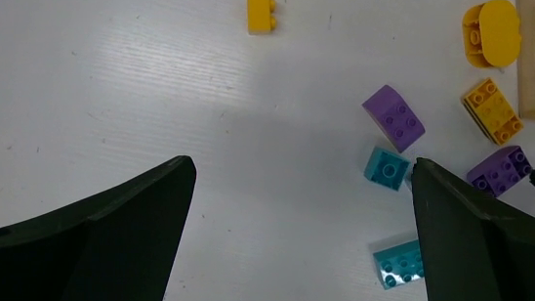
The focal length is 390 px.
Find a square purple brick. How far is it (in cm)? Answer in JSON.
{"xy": [385, 106], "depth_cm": 36.0}
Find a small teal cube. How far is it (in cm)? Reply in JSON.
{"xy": [387, 168], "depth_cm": 36.5}
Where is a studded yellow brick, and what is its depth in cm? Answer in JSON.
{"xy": [262, 5], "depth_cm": 32.4}
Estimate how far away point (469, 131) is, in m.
0.392
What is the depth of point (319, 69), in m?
0.365
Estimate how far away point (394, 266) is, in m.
0.377
